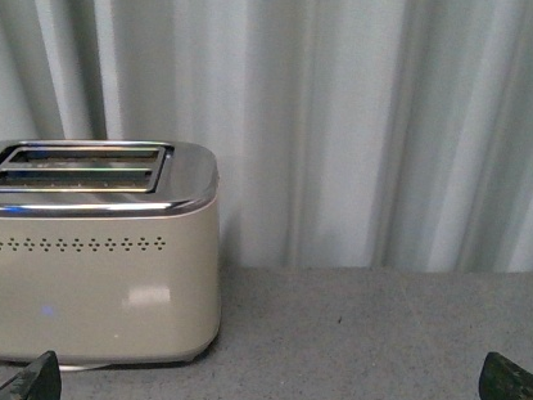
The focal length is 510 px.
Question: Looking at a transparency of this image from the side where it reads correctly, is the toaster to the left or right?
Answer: left

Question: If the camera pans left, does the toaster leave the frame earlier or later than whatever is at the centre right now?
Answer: later

